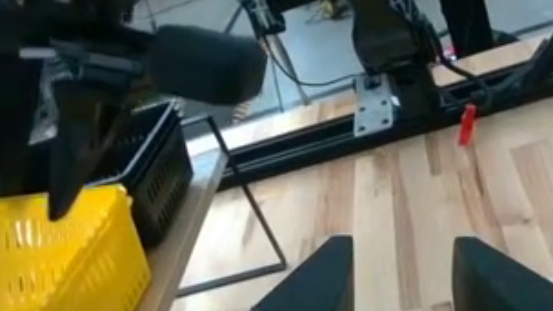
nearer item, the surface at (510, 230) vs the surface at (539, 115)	The surface at (510, 230).
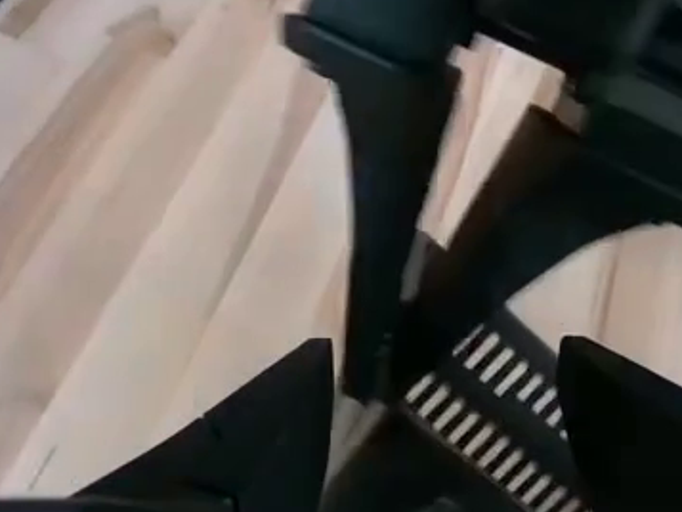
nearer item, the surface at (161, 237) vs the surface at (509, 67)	The surface at (161, 237).
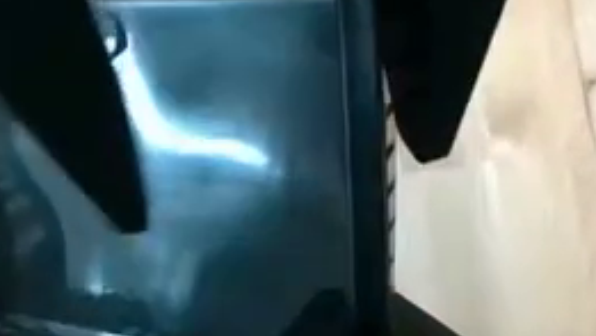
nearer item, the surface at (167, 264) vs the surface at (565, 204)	The surface at (167, 264).
